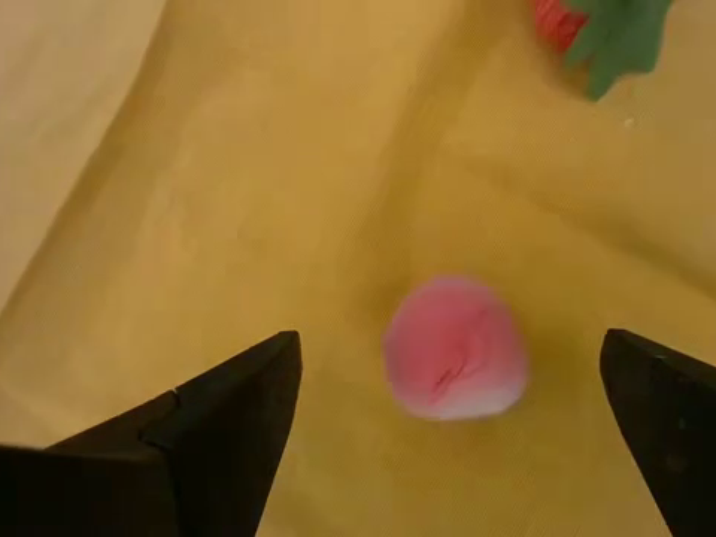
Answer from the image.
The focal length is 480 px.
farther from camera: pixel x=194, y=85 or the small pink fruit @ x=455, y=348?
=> pixel x=194, y=85
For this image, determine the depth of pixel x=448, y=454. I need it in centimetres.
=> 11.1 centimetres
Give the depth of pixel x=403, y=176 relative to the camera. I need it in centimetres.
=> 12.3 centimetres
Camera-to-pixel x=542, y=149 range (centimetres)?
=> 11.6 centimetres
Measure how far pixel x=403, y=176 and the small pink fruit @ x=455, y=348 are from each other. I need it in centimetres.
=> 4.8 centimetres
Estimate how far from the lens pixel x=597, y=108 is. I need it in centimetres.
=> 11.4 centimetres
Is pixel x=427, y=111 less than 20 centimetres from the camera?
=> yes
